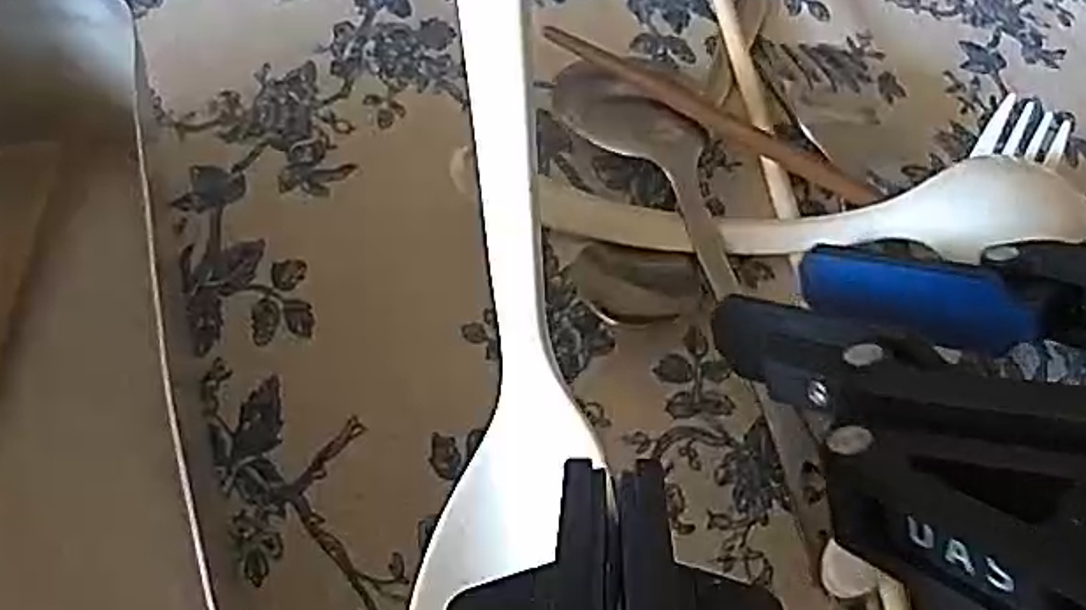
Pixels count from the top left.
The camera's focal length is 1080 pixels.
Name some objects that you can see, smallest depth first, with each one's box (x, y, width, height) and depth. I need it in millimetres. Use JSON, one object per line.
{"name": "metal spoon", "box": [561, 244, 144, 81], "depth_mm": 252}
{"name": "metal spoon", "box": [550, 63, 272, 512], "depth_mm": 287}
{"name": "white plastic fork", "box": [970, 90, 107, 79], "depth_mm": 303}

